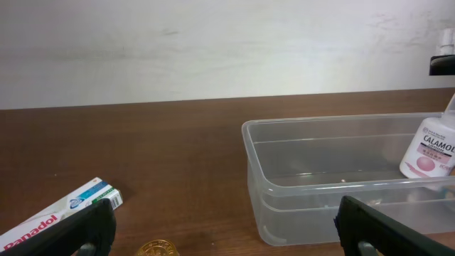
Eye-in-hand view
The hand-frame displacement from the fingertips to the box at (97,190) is 17.2 cm to the left, 13.4 cm down and 16.3 cm forward.
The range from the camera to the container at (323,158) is 34.7 cm.
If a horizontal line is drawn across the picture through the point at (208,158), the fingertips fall below it.
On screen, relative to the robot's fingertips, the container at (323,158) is higher.
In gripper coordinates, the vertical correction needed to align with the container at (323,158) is 12.2 cm down.
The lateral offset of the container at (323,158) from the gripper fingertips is 14.3 cm to the right.
